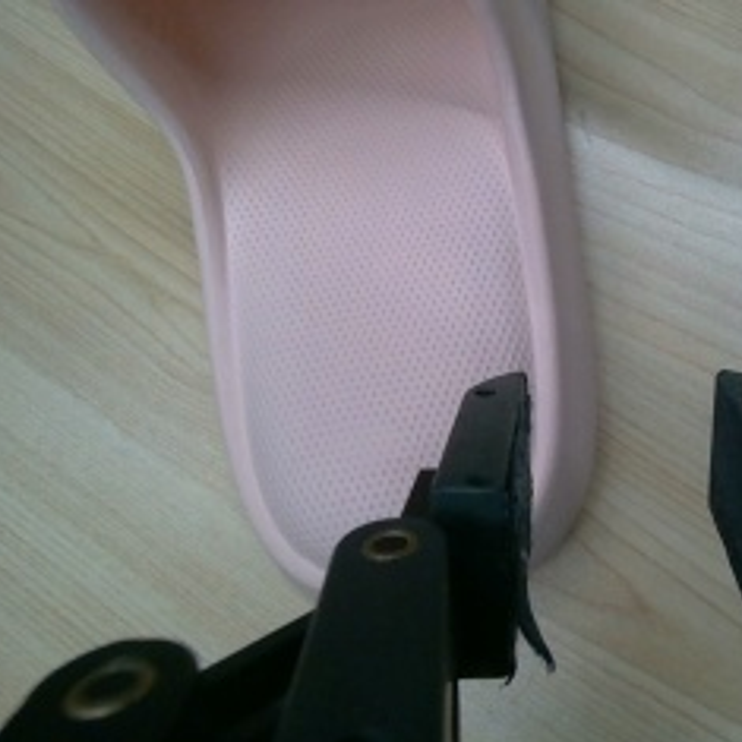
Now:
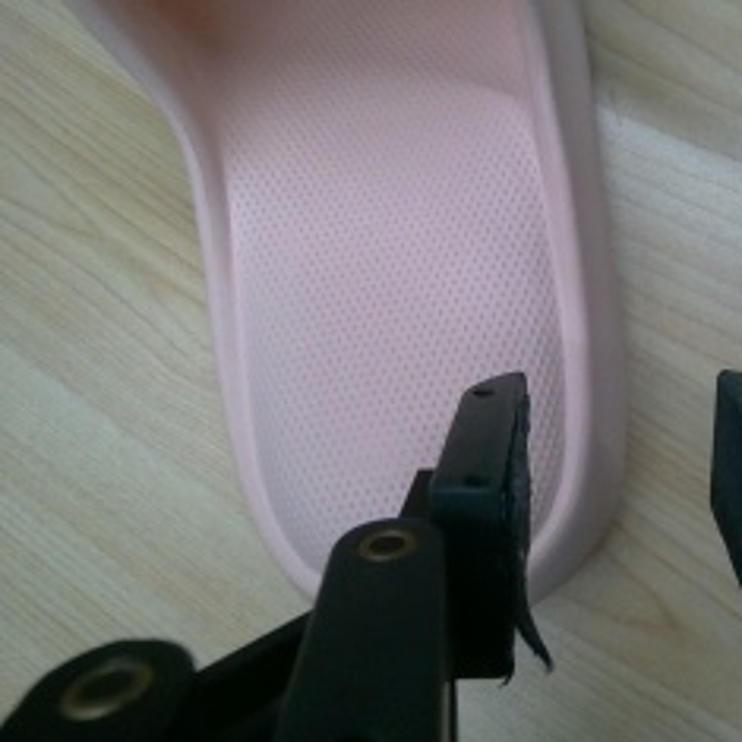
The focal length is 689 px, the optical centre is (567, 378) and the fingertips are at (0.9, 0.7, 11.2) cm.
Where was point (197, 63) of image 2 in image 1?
[195, 88]
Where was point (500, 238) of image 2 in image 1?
[475, 245]
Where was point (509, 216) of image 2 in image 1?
[483, 225]
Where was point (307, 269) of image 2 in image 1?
[297, 276]
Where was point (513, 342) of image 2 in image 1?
[489, 344]
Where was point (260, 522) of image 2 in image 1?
[254, 518]
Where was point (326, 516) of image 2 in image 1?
[320, 512]
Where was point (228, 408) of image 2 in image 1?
[223, 409]
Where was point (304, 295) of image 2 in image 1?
[294, 300]
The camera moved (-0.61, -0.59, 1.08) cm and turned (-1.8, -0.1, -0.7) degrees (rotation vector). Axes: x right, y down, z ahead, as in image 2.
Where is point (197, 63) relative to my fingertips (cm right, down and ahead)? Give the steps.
Same point in image 1: (195, 88)
Lens distortion: small
With the camera's turn undone = (195, 88) rotated by (1.8, 0.1, 0.7) degrees = (195, 58)
Parallax in y = 58 - 63 = -5 px, too small to triangulate
Depth ~ 14.9 cm
Right of the camera = (x - centre x) * depth / focal length = (197 - 567) * 14.9 / 689 = -8.0 cm
Down from the camera = (y - centre y) * depth / focal length = (63 - 378) * 14.9 / 689 = -6.8 cm
From the fingertips = (right, down, depth) - fingertips = (-8.0, -6.8, 14.9) - (0.9, 0.7, 11.2) = (-8.9, -7.5, 3.7) cm
Between the fingers? no
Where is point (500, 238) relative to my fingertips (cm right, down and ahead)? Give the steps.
Same point in image 1: (475, 245)
Lens distortion: small
With the camera's turn undone = (475, 245) rotated by (1.8, 0.1, 0.7) degrees = (477, 221)
Parallax in x = 477 - 500 = -23 px
Pixels from centre = 477 - 567 = -90 px
Depth = (focal length * move right - pixels from centre * move ahead) / parallax = (689 * (-0.61) - (-90) * 1.08) / (-23) = (-420.29 - (-97.2)) / (-23) = -323.09 / (-23) = 14.0 cm
Right of the camera = (x - centre x) * depth / focal length = (500 - 567) * 14.0 / 689 = -1.4 cm
Down from the camera = (y - centre y) * depth / focal length = (238 - 378) * 14.0 / 689 = -2.8 cm
From the fingertips = (right, down, depth) - fingertips = (-1.4, -2.8, 14.0) - (0.9, 0.7, 11.2) = (-2.3, -3.5, 2.8) cm
Between the fingers? no
